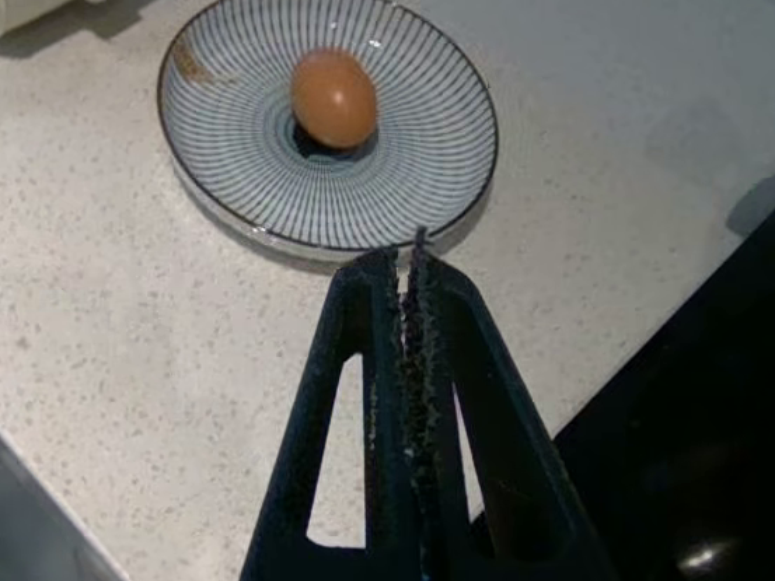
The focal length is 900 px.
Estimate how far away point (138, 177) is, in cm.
47.1
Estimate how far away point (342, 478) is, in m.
0.395
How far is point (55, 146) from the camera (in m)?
0.468
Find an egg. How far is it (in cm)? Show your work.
Position in the image: (334, 95)
Endpoints: (334, 48), (334, 147)
Apparent size = 147 - 48 = 99 px
True size ~ 5.2 cm
Distance from the camera = focal length * true size / apparent size = 900 * 5.2 / 99 = 47.3 cm
